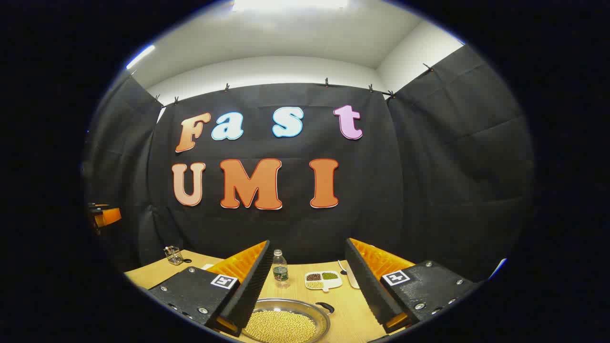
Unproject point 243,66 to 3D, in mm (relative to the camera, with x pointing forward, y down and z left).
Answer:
(1089, -1274, 653)

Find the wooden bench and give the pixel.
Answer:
(343, 304)

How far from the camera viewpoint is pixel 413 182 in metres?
0.835

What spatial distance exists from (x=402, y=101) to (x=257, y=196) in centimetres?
133.6

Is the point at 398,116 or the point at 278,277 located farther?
the point at 398,116

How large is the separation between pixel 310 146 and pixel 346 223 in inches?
22.23

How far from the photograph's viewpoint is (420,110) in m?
0.764

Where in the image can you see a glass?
(174, 255)

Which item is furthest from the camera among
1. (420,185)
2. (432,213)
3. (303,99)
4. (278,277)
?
(303,99)

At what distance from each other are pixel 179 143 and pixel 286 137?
0.768 m

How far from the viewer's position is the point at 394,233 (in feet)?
2.817

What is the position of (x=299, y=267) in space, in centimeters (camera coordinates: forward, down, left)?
(67.0, 55.0, 3.9)

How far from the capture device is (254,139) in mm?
852

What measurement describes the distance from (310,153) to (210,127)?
675 mm

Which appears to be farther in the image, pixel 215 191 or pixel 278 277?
pixel 215 191

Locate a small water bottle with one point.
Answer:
(279,267)

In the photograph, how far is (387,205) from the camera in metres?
0.889

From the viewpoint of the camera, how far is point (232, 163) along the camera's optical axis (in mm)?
791

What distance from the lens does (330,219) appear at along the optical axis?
854 mm

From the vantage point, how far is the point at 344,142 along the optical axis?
0.931 m
